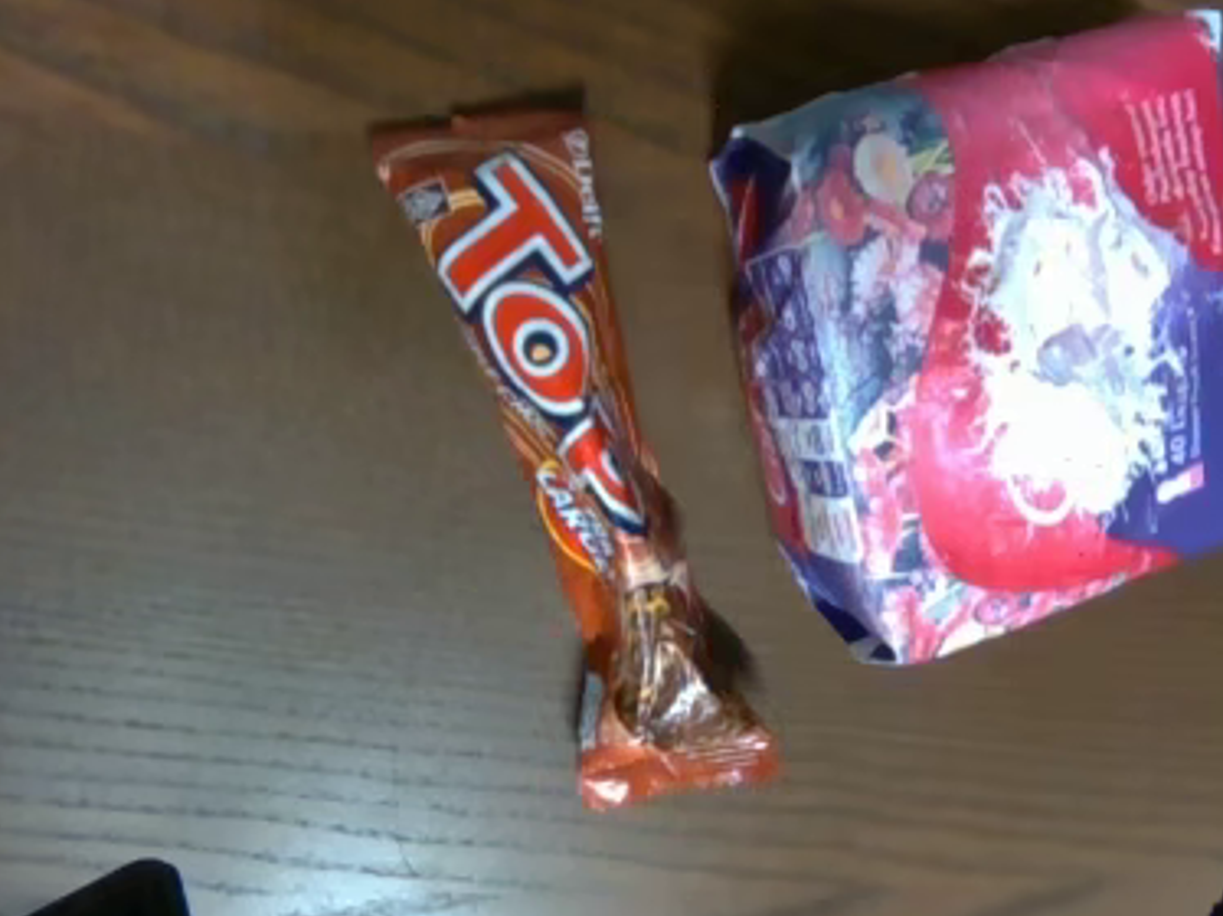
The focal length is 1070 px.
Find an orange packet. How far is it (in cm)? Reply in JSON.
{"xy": [485, 175], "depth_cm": 23.4}
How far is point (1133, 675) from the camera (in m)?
0.343
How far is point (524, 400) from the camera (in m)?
0.241
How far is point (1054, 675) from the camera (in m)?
0.333
